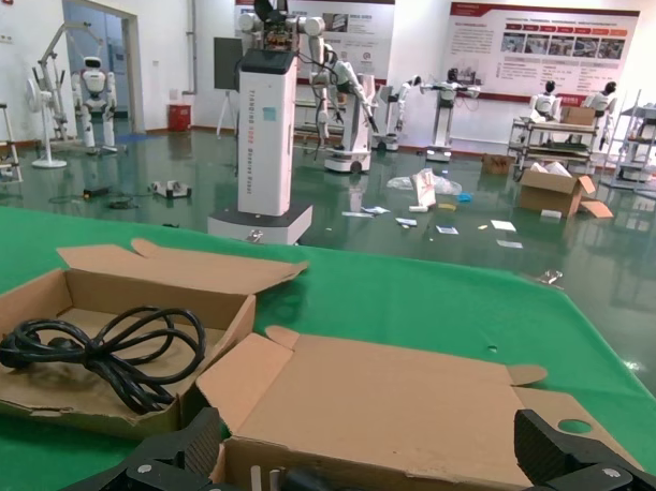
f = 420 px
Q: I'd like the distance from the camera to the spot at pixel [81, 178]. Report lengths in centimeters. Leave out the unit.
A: 448.9
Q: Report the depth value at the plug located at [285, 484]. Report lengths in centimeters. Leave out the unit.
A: 25.8
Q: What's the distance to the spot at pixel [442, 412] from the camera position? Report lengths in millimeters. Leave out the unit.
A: 362
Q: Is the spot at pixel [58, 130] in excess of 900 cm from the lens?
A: No
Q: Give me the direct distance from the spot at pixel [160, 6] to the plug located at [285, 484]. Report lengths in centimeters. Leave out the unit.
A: 769.5
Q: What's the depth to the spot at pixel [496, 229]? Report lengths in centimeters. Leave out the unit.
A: 373.1
